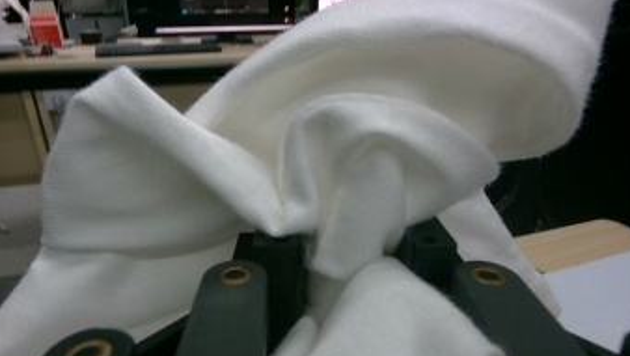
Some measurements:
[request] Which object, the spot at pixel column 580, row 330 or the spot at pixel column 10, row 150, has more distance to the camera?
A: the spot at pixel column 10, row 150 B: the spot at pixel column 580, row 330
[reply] A
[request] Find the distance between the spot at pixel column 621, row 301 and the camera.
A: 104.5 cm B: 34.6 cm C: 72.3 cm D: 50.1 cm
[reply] D
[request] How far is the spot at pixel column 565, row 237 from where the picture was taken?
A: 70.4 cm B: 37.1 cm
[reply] A
